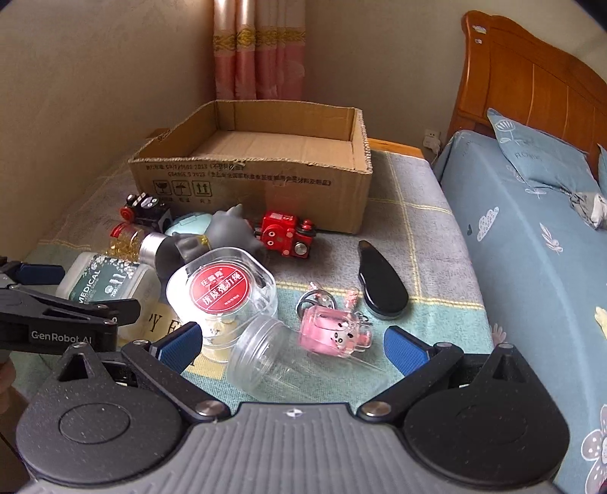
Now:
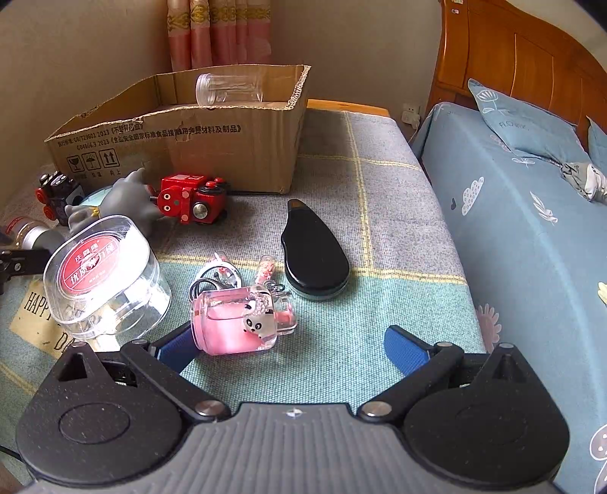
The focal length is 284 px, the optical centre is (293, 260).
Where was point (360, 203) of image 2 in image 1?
[409, 244]
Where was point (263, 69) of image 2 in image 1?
[318, 109]
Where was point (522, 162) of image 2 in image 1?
[535, 193]
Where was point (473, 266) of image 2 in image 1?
[485, 289]
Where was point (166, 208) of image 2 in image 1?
[269, 243]
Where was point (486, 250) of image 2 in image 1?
[497, 275]
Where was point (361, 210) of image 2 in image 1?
[410, 250]
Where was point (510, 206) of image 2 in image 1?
[521, 237]
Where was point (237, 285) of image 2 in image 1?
[332, 307]
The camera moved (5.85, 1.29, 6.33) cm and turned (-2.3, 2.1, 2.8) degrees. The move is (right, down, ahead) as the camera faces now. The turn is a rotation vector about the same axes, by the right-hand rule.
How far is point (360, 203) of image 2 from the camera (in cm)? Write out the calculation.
Match in image 1: (409, 244)
Lens distortion: too large to triangulate
Depth ≈ 23.4 cm
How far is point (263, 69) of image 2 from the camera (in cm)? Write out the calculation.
Match in image 1: (318, 109)
Lens distortion: too large to triangulate
Depth ≈ 34.6 cm
